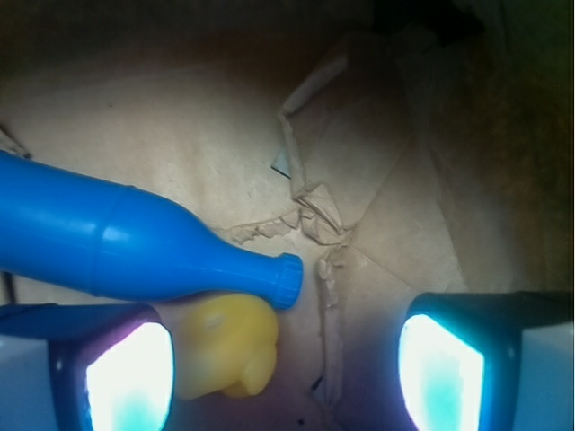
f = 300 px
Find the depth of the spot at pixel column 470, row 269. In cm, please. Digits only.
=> 10.8
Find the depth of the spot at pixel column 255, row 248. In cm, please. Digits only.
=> 10.3
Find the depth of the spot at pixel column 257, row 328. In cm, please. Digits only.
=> 8.3
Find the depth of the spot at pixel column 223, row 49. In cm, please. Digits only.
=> 11.1
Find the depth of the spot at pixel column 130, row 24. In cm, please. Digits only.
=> 10.8
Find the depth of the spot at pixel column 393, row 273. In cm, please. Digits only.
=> 10.5
